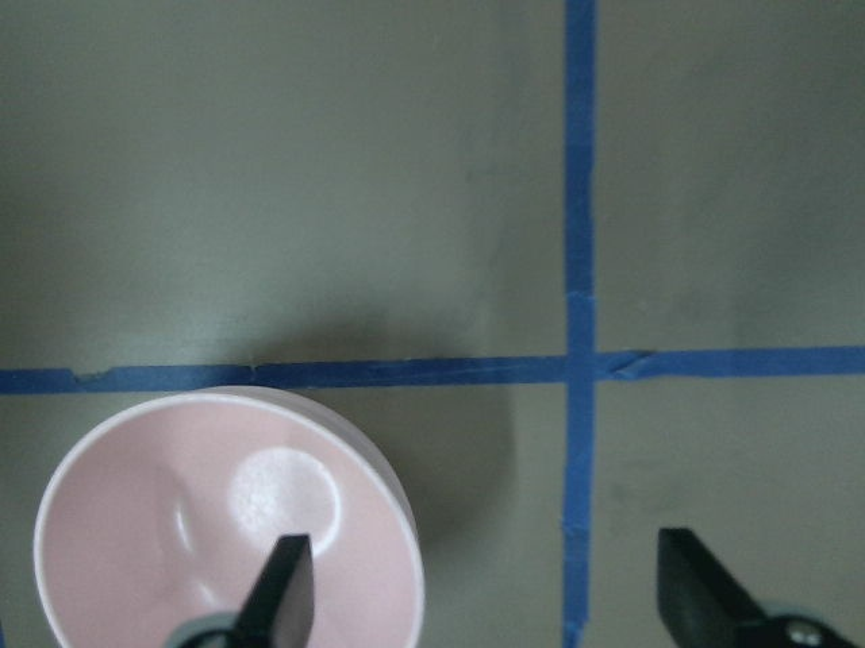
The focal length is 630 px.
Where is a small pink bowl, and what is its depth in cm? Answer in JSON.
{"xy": [166, 509], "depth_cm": 23.4}
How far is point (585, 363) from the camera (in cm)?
22.1
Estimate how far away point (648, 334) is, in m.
0.217
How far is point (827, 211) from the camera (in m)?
0.205
